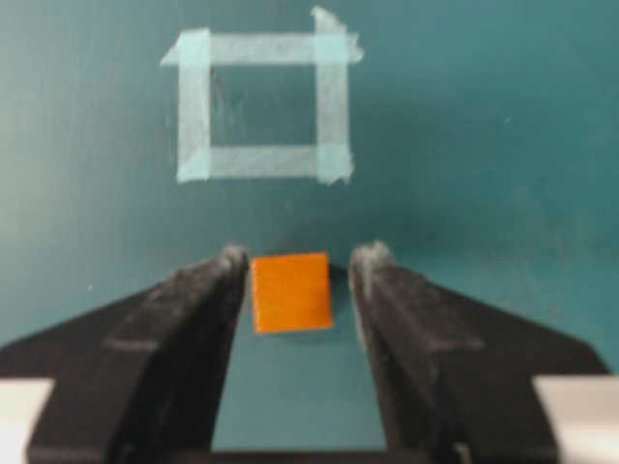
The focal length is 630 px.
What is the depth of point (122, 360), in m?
0.083
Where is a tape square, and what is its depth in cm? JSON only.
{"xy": [258, 103], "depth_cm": 24.3}
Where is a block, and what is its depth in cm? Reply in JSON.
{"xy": [291, 291], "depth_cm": 19.8}
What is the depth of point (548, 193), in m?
0.241
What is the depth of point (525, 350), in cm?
9.1
